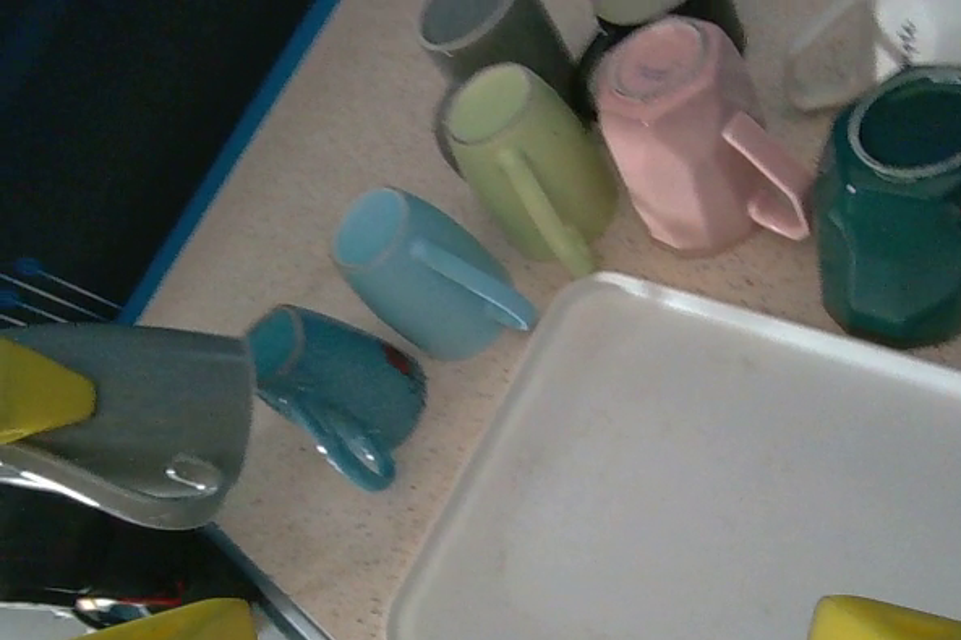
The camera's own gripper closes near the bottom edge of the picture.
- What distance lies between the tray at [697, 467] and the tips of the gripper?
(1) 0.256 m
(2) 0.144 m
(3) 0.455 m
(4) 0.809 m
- 1
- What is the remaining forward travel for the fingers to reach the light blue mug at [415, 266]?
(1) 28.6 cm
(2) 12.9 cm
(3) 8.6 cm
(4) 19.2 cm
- 1
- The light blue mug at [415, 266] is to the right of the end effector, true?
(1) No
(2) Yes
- 1
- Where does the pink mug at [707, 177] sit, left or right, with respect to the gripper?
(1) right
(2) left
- 1
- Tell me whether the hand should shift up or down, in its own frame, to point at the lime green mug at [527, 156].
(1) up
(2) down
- 1
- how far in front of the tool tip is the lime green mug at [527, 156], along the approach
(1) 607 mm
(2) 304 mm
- 2
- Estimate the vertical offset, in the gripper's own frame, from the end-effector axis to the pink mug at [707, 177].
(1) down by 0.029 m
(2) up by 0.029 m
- 2
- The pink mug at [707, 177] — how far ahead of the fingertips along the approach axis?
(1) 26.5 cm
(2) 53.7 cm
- 1
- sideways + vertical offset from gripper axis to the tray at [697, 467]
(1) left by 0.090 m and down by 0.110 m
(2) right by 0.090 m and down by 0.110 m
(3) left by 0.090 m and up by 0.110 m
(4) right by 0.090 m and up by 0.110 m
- 2
